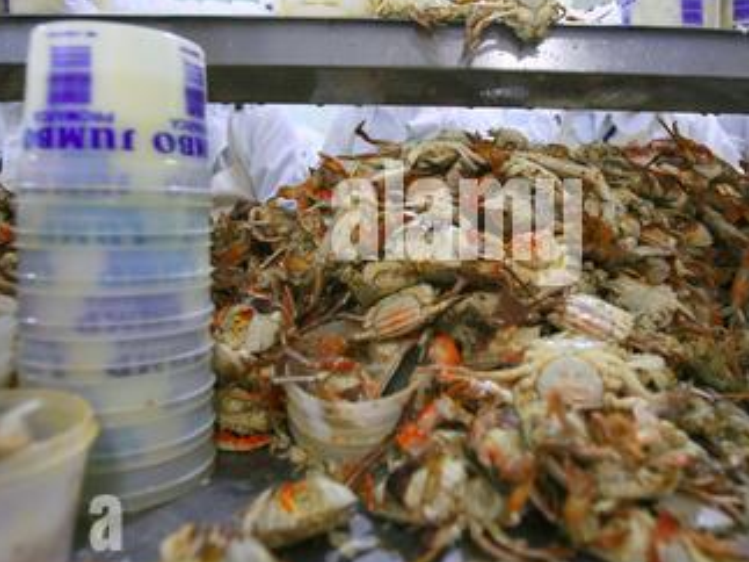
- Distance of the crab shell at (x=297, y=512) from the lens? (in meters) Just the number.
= 0.451
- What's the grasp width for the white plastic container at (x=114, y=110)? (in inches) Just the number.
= 4.6
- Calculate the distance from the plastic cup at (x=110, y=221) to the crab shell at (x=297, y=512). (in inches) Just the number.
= 8.7
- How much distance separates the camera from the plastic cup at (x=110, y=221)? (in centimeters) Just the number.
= 46.4
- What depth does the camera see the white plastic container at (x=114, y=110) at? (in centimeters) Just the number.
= 45.6
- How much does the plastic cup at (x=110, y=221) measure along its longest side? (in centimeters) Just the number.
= 12.5
